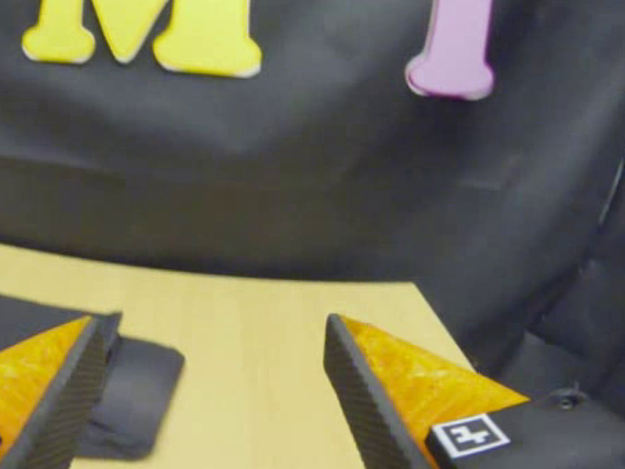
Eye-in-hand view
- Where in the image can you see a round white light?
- I can't find the round white light in this picture.
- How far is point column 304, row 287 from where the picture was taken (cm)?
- The camera's distance to point column 304, row 287 comes out to 74.7cm.
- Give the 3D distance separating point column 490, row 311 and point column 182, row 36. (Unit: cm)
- The Euclidean distance from point column 490, row 311 to point column 182, row 36 measures 81.7cm.
